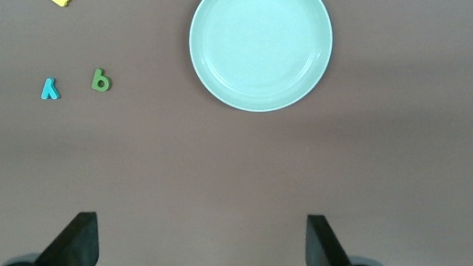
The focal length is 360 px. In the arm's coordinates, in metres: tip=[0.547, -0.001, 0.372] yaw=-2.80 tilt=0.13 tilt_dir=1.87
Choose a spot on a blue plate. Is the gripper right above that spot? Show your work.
Blue plate: pixel (261, 29)
Where the gripper would land: (219, 72)
Error right in the picture ~ 0.061 m
Error up in the picture ~ 0.060 m
Picture right, in the arm's axes = (cos(yaw), sin(yaw)) = (cos(-2.80), sin(-2.80)) = (-0.942, -0.335)
Picture up, in the arm's axes = (-sin(yaw), cos(yaw)) = (0.335, -0.942)
Move = error right * picture right + error up * picture up = 0.061 * (-0.942, -0.335) + 0.060 * (0.335, -0.942) = (-0.037, -0.077) m
Goal = tip + move = (0.547, -0.001) + (-0.037, -0.077) = (0.510, -0.078) m
Distance to move = sqrt((-0.037)**2 + (-0.077)**2) = 0.085 m
Lined up (within 0.02 m)? 0.085 >= 0.02, so no
